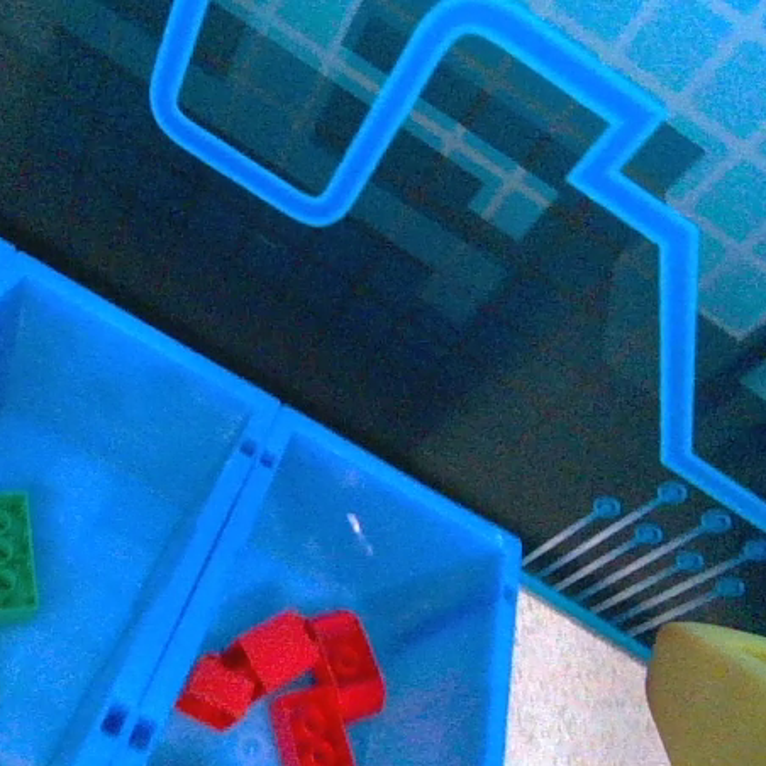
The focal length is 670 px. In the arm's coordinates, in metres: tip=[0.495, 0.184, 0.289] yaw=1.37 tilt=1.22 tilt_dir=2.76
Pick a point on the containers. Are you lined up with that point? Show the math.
Containers: pixel (255, 458)
Spot straight below the gripper: below the image
Gap right in the image ≈ 0.044 m
Gap up in the image ≈ 0.158 m
Image right, in the arm's axes = (cos(yaw), sin(yaw)) = (cos(1.37), sin(1.37)) = (0.199, 0.980)
Image up, in the arm's axes = (-sin(yaw), cos(yaw)) = (-0.980, 0.199)
Move = gap right · image right + gap up · image up = 0.044 · (0.199, 0.980) + 0.158 · (-0.980, 0.199) = (-0.146, 0.075) m
New position = tip + move = (0.495, 0.184) + (-0.146, 0.075) = (0.349, 0.259) m
Distance to move = √((-0.146)² + 0.075²) = 0.164 m
Lined up (within 0.02 m)? 0.164 ≥ 0.02, so no
